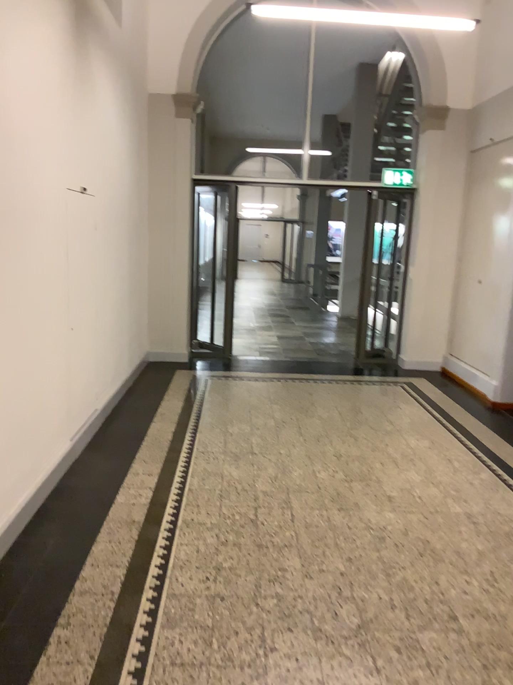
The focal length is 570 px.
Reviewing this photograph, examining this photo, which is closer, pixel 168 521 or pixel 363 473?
pixel 168 521

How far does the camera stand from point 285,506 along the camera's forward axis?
3254 mm

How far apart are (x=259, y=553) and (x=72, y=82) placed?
111 inches

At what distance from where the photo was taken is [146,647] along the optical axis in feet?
6.88

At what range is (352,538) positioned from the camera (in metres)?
2.94

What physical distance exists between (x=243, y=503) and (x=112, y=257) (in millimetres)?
2385

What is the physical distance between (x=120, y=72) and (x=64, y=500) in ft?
11.5

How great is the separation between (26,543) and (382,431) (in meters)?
2.84

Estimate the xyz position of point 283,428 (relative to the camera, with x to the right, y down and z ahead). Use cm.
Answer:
(22, 74, 455)

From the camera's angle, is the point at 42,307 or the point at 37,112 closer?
the point at 37,112

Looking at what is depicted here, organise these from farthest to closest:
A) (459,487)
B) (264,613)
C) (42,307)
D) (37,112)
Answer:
(459,487) → (42,307) → (37,112) → (264,613)

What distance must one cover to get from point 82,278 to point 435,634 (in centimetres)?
285

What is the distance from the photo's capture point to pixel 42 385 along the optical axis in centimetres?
304

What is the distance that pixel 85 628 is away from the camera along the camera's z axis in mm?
2172

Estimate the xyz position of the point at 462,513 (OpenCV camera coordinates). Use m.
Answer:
(1.18, 1.02, 3.25)

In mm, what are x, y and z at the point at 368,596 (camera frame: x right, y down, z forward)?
(491, 1133, 2463)

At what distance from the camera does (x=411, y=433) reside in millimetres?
4562

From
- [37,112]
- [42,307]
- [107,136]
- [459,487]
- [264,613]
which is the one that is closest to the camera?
[264,613]

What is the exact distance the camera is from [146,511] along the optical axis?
311 cm

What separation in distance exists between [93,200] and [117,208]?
2.81 feet

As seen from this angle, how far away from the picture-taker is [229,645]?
213 cm

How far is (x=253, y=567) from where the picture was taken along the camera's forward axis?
2.64 meters
